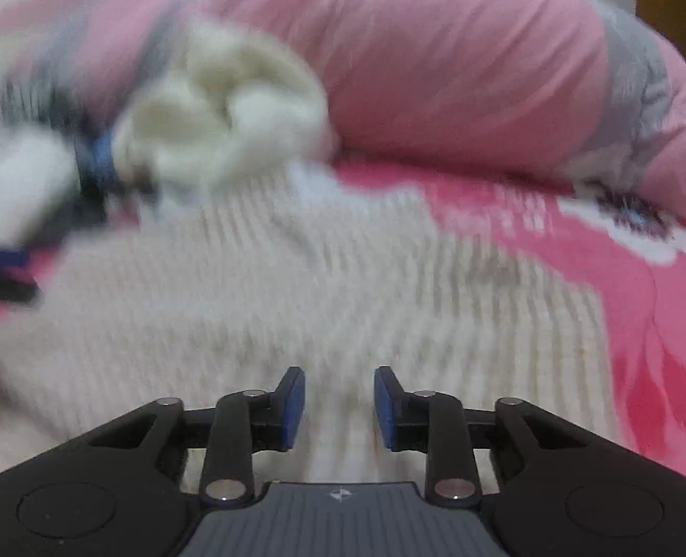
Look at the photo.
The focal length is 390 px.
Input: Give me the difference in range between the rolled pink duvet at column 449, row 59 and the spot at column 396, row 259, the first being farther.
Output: 9.9 centimetres
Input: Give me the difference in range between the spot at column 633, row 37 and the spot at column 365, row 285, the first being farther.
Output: 7.7 centimetres
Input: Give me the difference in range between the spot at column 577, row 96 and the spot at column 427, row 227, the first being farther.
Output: 5.9 centimetres
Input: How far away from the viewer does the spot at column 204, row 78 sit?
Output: 36.0 centimetres
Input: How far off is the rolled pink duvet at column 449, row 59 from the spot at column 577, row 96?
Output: 15.0 centimetres
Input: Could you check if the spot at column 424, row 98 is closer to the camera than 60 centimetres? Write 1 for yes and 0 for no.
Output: 1
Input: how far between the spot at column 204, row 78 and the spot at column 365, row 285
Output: 29.0 centimetres
